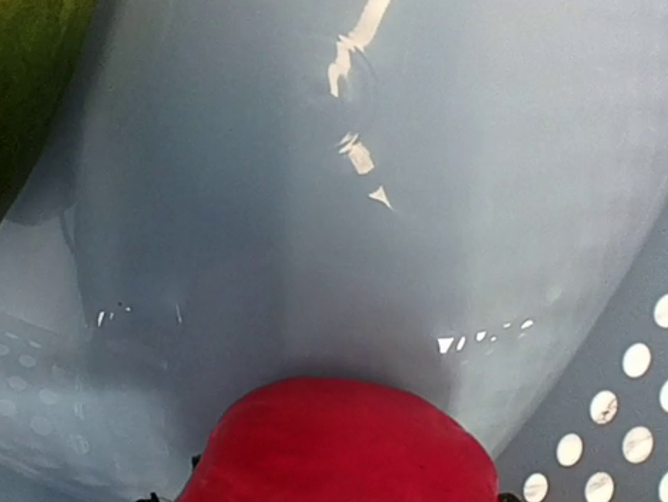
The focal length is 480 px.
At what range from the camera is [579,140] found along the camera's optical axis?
0.340ft

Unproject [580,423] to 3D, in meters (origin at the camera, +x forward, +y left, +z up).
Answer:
(0.111, -0.066, -0.045)

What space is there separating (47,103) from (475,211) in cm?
9.0

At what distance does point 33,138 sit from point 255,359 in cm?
7.1

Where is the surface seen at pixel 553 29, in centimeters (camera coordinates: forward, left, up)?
(9.4, -5.0, 5.1)

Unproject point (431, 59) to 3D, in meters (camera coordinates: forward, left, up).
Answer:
(0.094, -0.020, 0.040)

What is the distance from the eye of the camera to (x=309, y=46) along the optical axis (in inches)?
3.58

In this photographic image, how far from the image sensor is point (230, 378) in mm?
114

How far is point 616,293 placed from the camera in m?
0.117

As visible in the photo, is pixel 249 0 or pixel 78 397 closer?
pixel 249 0

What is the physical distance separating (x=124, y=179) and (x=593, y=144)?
4.30 inches

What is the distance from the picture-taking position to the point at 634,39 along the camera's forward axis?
0.096 metres

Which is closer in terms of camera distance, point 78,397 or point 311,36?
point 311,36

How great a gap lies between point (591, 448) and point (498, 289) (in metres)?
0.049

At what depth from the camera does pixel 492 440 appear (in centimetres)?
13.1

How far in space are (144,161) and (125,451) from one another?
0.267 ft

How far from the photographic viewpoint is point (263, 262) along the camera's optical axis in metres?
0.105

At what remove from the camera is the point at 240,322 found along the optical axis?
0.109 metres

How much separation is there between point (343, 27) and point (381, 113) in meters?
0.019

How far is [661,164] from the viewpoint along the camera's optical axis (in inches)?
4.26
